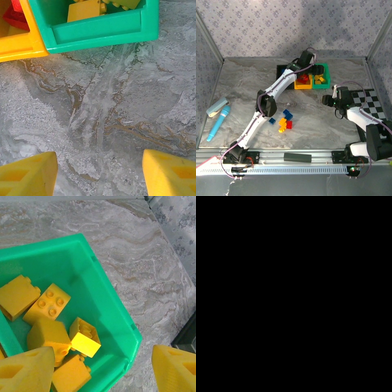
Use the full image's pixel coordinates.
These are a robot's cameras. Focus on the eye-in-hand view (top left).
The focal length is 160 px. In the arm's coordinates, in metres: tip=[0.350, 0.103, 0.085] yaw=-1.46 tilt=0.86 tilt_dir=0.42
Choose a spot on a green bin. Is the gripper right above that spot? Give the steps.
Green bin: at (102, 29)
Going straight down, the gripper lands at: (123, 158)
Offset right in the image: about -0.004 m
Offset up in the image: about 0.120 m
Image right, in the arm's axes = (cos(yaw), sin(yaw)) = (cos(-1.46), sin(-1.46)) = (0.111, -0.994)
Image up, in the arm's axes = (-sin(yaw), cos(yaw)) = (0.994, 0.111)
Move = offset right * image right + offset up * image up = -0.004 * (0.111, -0.994) + 0.120 * (0.994, 0.111) = (0.119, 0.017) m
Target = tip + move = (0.350, 0.103) + (0.119, 0.017) = (0.469, 0.120) m
Distance to move = sqrt(0.119^2 + 0.017^2) = 0.120 m
Lined up (within 0.02 m)? 0.120 >= 0.02, so no
